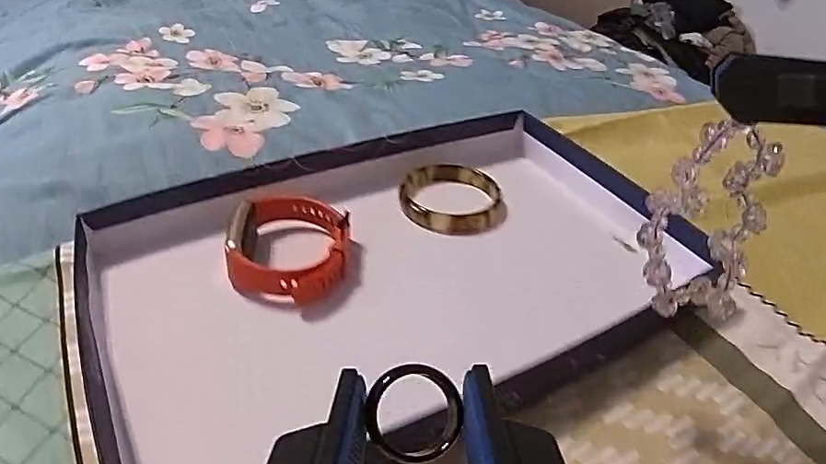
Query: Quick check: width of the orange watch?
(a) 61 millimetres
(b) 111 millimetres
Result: (a)
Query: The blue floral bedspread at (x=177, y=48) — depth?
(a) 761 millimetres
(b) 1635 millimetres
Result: (a)
